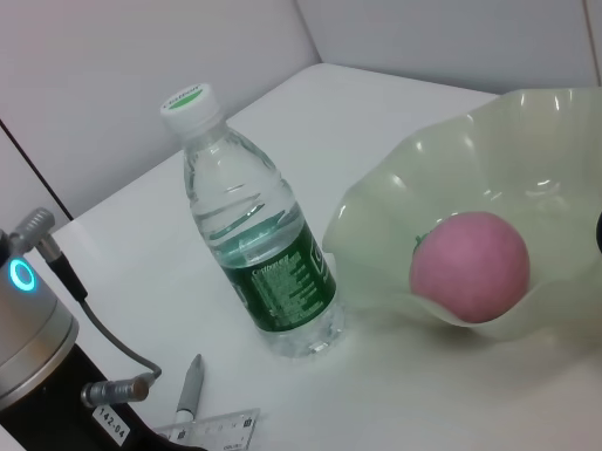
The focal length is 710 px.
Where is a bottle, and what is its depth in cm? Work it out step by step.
Pixel: (257, 238)
Opposite edges: (185, 89), (316, 351)
Span in the image = sqrt((316 - 185)^2 + (351 - 89)^2) = 293 px
Real span ≈ 17.9 cm
Depth = focal length * real span / span in the image = 710 * 17.9 / 293 = 43.4 cm
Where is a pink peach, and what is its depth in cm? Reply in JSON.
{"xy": [470, 265], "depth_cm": 37.9}
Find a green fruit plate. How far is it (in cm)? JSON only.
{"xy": [552, 130], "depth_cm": 46.4}
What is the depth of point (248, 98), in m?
0.873
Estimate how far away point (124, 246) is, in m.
0.699
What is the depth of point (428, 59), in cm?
68.8
